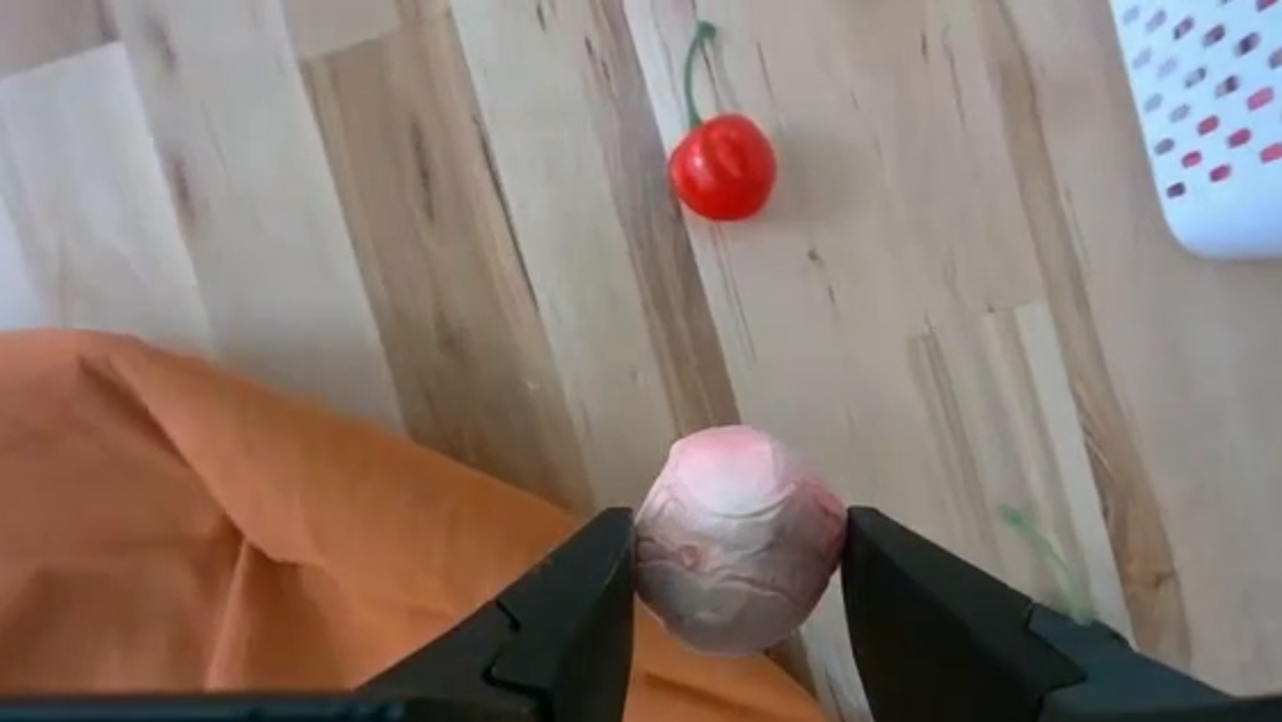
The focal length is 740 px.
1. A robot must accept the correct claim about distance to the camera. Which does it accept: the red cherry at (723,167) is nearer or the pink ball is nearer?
the pink ball is nearer
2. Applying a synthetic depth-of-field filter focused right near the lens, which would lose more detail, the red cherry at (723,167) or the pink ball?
the red cherry
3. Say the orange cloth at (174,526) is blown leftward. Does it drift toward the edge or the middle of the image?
the edge
